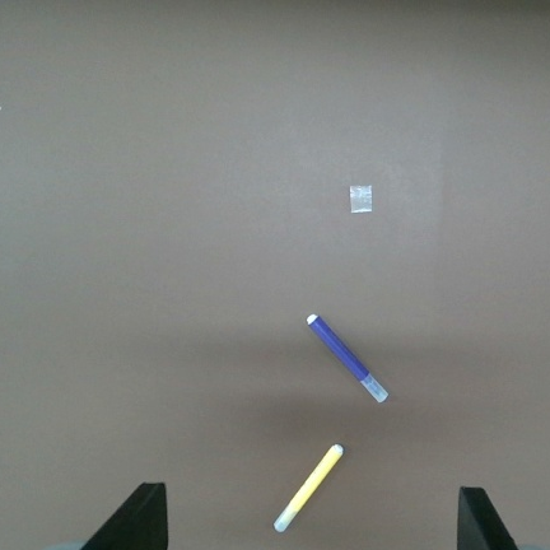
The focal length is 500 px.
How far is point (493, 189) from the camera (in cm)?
56.0
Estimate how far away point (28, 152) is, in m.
0.560
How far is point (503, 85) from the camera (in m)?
0.545
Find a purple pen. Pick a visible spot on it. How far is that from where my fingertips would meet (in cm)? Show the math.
Where the fingertips would meet: pixel (314, 497), depth ≈ 16.4 cm
Purple pen: pixel (320, 327), depth ≈ 57.8 cm
Forward = object depth − fingertip depth = 57.8 − 16.4 = 41.4 cm
Right of the fingertips ≈ -1.9 cm
Down from the fingertips ≈ -4.3 cm
Total distance = √(forward² + right² + down²) = √(41.4² + (-1.9)² + (-4.3)²) = 41.7 cm
